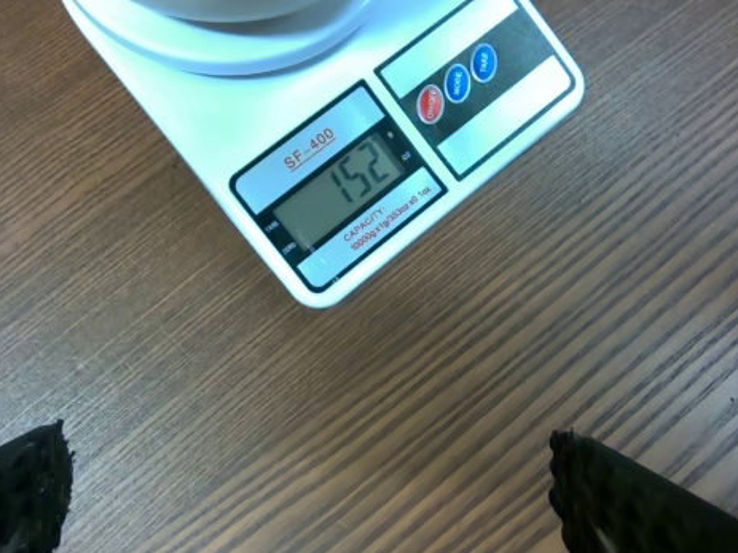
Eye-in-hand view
Depth of the surface at (118, 367) from the viewer? ~0.199 m.
In terms of depth, which comes first from the camera: the surface at (356, 274) or the surface at (686, 372)? The surface at (356, 274).
In three-dimensional space, how far apart are the surface at (695, 499) and the surface at (686, 372)? ~0.182 m.
Depth ordering question: the surface at (695, 499) in front of the surface at (195, 466) relative to the camera? True or false? True.
From this vantage point, how far off is the surface at (488, 268)? ~0.224 m.
Let me know the depth of the surface at (278, 125). ~0.195 m.
